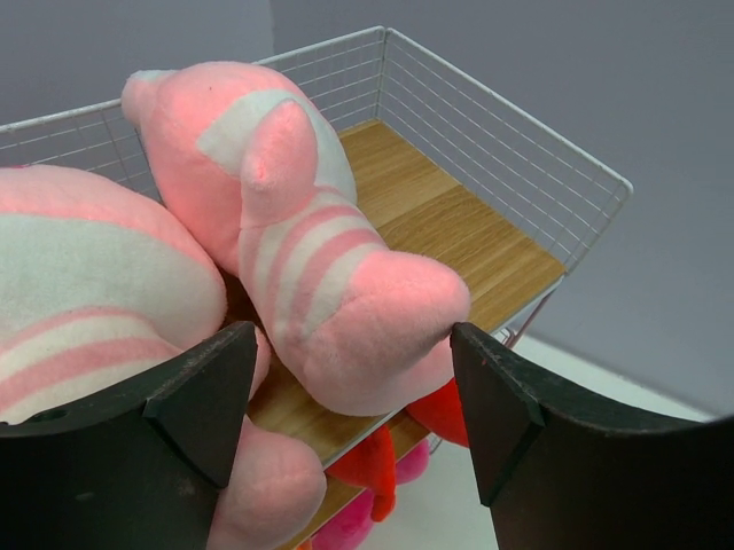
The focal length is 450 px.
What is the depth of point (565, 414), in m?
0.07
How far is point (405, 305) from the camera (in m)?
0.14
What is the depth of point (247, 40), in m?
0.51
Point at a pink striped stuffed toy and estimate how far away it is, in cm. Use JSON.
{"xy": [250, 166], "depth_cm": 14.8}
